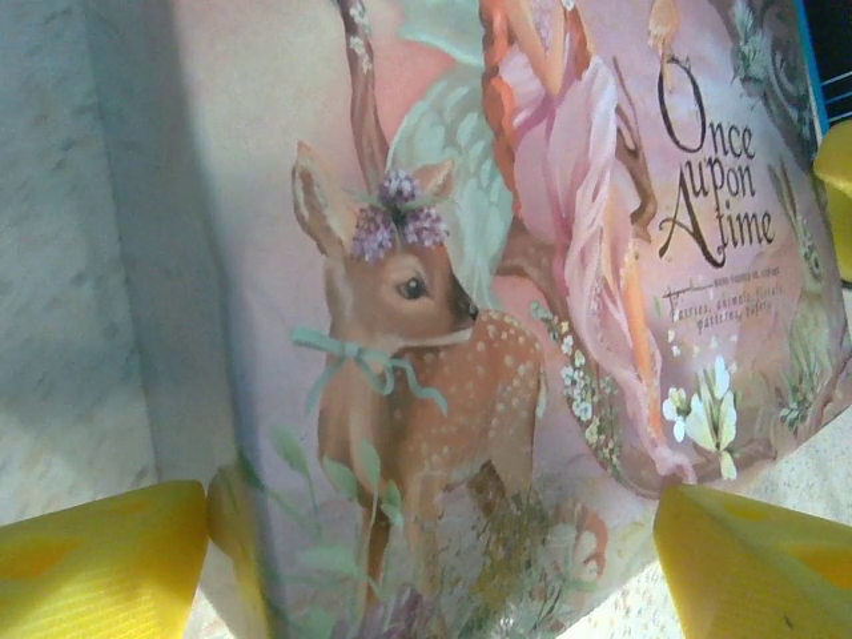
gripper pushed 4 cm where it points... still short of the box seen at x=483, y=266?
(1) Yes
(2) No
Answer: (2) No
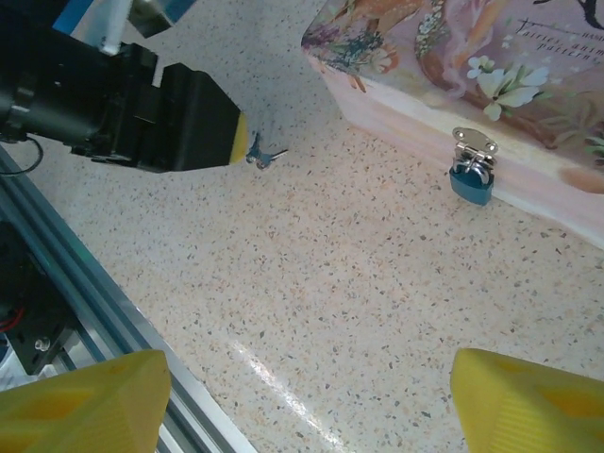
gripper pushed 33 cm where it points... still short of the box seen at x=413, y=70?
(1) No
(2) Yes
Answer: (1) No
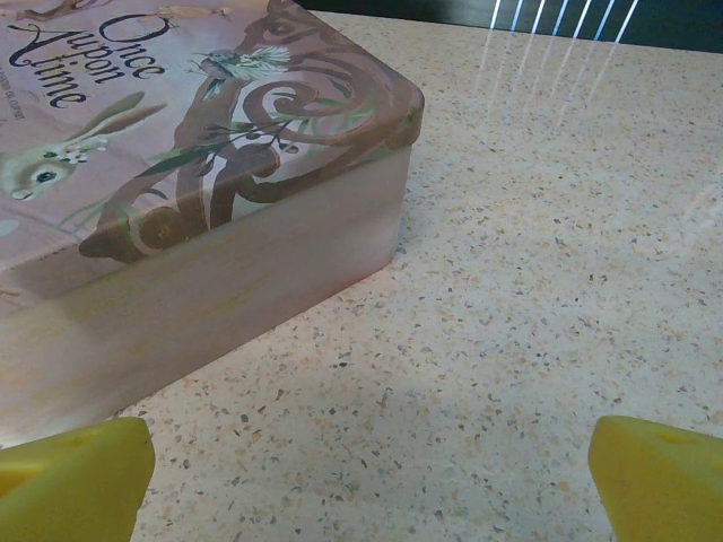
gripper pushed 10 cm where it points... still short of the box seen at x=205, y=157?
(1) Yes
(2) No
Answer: (2) No
